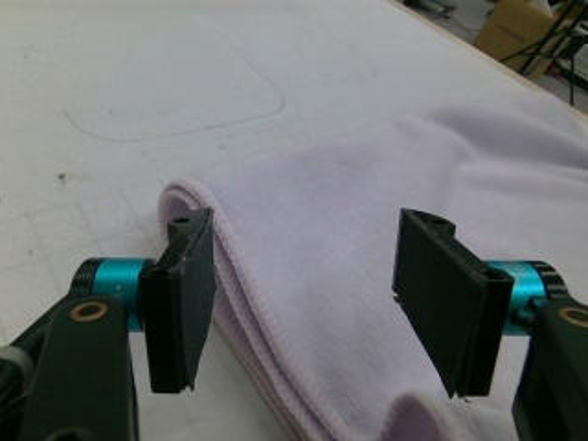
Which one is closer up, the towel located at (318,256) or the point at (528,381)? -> point at (528,381)
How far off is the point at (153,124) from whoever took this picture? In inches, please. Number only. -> 8.7
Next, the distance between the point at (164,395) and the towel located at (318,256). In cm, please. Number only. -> 8.0
